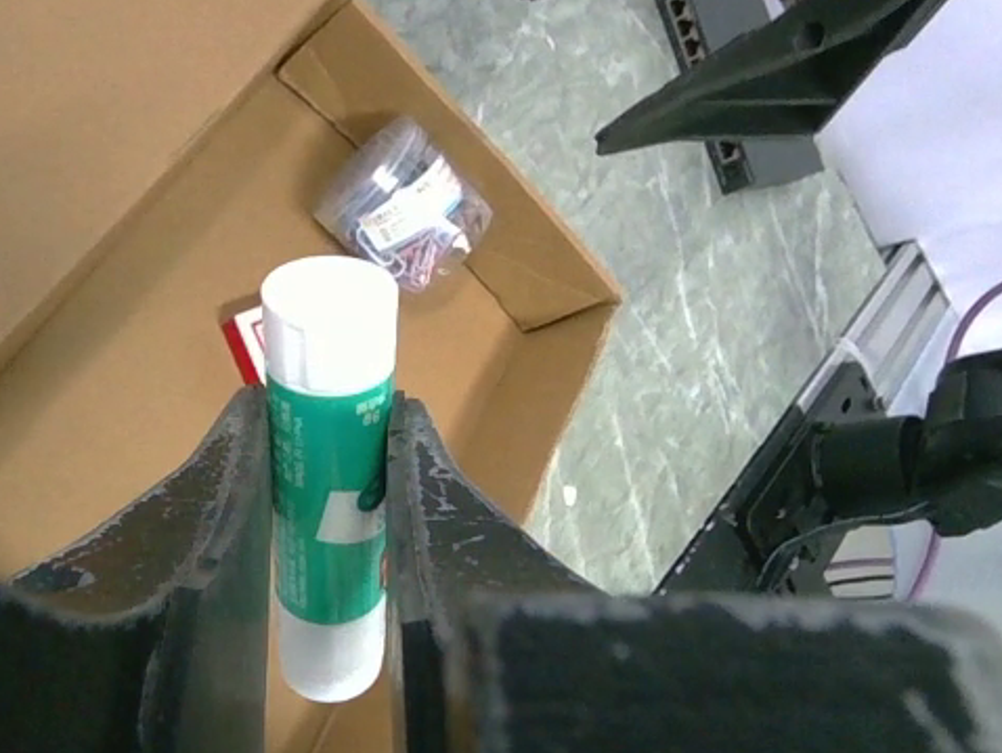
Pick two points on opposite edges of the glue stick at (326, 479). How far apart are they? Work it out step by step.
Actual size ~ 1.3 cm
Edge pixels: (273, 479), (382, 479)
Size in pixels = 382 - 273 = 109 px
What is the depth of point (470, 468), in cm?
40.1
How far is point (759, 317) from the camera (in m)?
0.596
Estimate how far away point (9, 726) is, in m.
0.032
